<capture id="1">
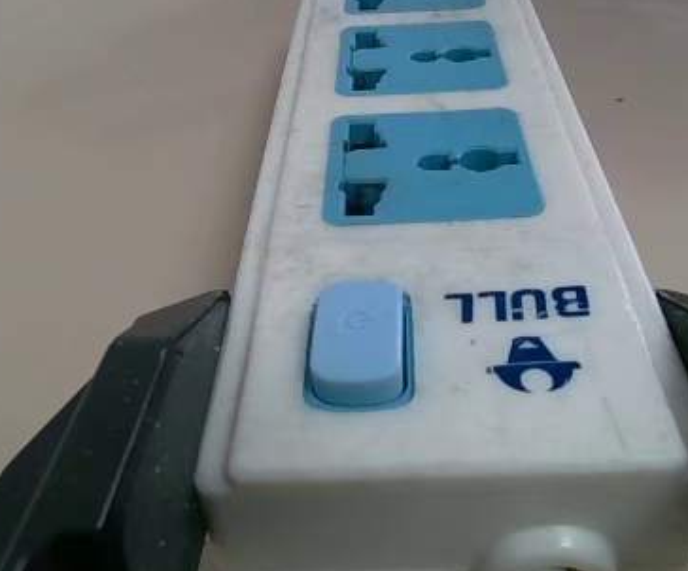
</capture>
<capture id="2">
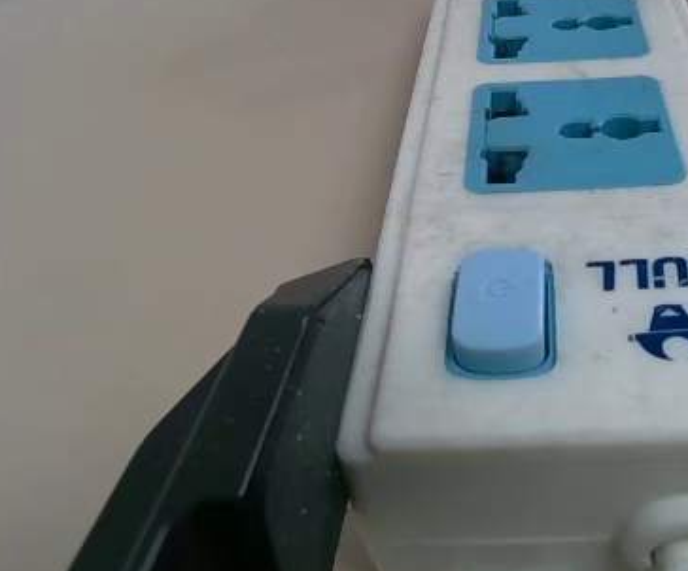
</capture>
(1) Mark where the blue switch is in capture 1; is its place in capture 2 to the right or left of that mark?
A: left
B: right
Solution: B
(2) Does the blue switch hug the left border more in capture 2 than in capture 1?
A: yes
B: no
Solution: B
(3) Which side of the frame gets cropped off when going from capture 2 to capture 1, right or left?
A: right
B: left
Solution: B
